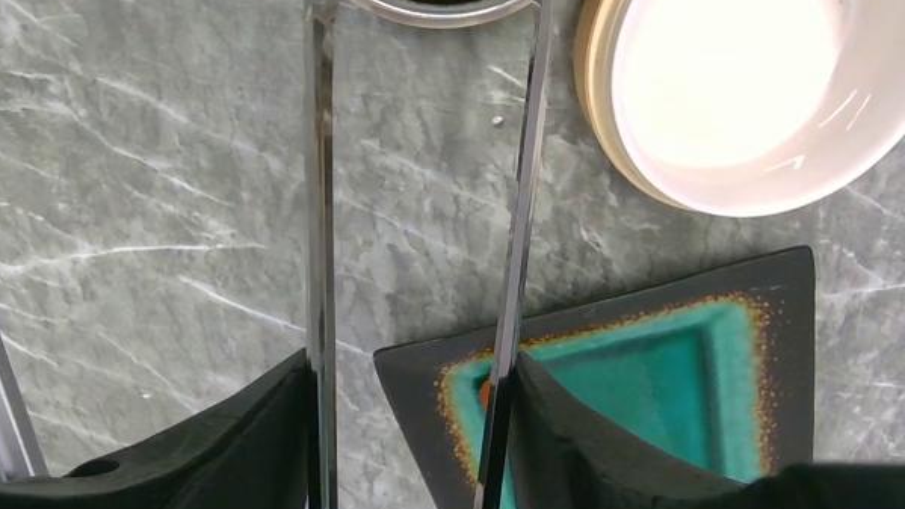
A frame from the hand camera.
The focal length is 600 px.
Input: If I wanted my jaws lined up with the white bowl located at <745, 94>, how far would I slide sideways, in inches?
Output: Right: 5.1 inches
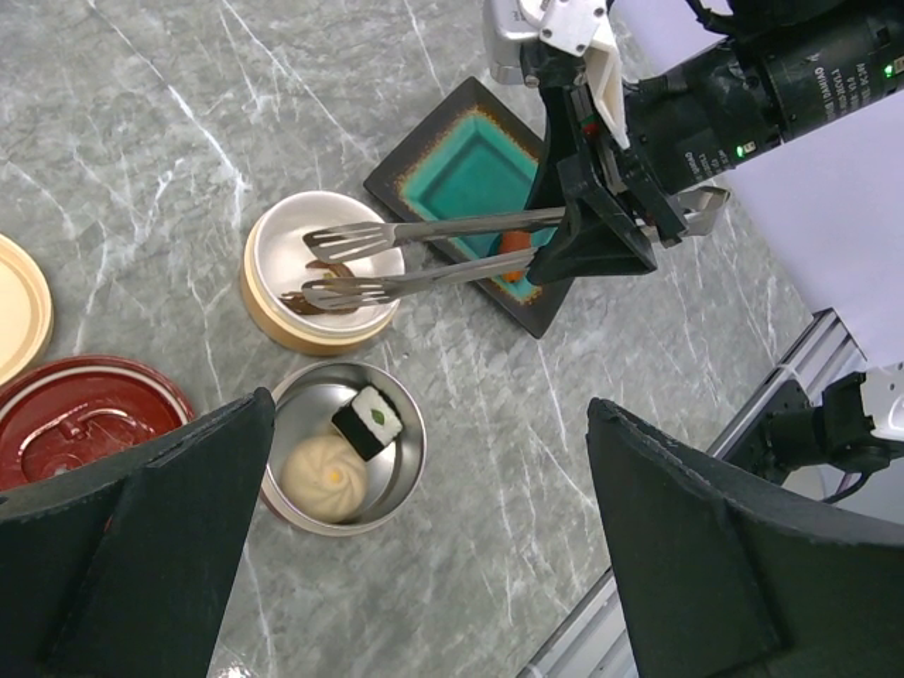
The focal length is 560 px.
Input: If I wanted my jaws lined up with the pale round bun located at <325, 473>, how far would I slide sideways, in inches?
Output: Left: 3.0 inches
